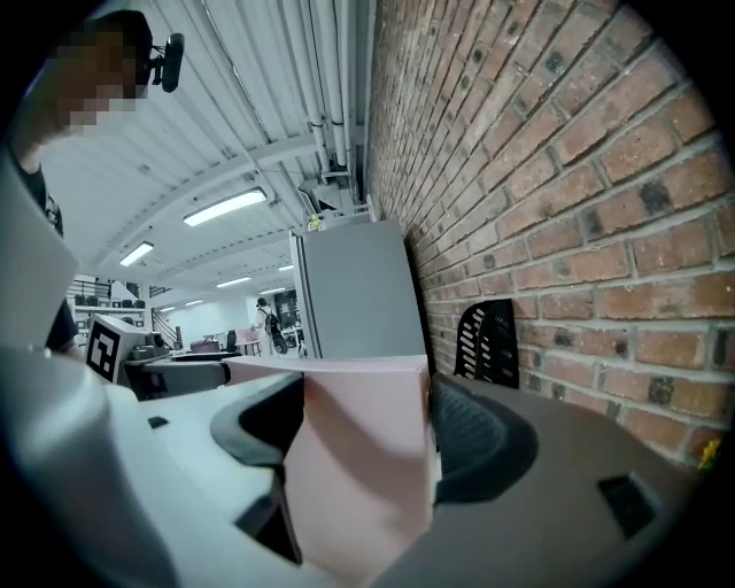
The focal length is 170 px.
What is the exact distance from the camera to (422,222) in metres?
0.713

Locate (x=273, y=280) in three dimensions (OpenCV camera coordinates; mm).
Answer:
(-2522, -323, 4390)

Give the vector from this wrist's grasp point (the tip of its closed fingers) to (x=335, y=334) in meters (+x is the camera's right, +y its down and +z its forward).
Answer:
(-0.131, 0.137, 0.655)

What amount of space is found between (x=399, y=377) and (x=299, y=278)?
771 millimetres

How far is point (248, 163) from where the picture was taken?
129.3 centimetres

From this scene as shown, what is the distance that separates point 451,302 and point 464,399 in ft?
1.992

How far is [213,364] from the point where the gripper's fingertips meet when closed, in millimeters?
150

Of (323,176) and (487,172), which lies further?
(323,176)

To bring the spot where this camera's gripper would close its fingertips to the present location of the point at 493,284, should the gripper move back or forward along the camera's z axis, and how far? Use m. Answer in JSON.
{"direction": "forward", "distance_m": 0.272}

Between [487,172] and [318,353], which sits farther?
[318,353]

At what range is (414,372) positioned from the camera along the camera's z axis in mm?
80

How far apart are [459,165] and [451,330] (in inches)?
22.12

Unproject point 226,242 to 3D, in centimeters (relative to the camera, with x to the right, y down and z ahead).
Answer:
(-288.6, -102.9, 294.4)

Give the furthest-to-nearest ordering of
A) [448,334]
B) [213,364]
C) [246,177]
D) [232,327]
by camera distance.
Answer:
[232,327], [246,177], [448,334], [213,364]

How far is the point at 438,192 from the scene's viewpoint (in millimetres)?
524

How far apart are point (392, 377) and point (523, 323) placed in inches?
15.46

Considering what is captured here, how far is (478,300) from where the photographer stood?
1.476 ft

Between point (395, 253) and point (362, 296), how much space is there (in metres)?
0.260

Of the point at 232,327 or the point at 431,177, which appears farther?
the point at 232,327

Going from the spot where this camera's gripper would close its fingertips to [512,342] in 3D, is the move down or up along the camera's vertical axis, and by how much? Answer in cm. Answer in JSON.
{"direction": "down", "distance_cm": 6.1}

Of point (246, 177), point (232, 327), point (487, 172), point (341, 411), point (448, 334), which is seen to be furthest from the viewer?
point (232, 327)

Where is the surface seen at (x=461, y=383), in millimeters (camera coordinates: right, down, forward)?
(44, 42, 70)

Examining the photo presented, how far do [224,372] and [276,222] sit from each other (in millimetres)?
3394

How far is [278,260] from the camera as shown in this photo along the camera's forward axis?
412.5cm

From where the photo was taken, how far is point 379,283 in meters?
0.789

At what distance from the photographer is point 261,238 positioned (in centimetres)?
316.6

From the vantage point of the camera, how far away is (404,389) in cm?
8.0
